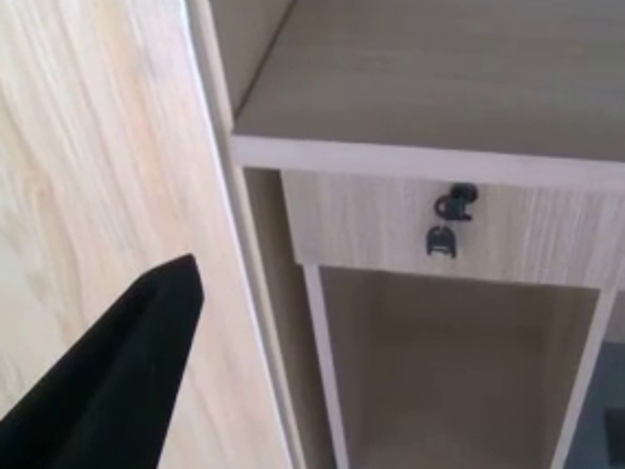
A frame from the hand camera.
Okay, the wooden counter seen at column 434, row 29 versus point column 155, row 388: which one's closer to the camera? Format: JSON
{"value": "point column 155, row 388"}
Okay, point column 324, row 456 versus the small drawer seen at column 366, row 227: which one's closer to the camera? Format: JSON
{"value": "small drawer seen at column 366, row 227"}
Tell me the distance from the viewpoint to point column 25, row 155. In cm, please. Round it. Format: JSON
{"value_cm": 62}
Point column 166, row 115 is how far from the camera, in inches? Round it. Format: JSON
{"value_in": 22}
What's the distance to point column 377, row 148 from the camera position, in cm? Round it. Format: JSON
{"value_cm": 55}
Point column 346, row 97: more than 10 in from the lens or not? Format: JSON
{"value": true}
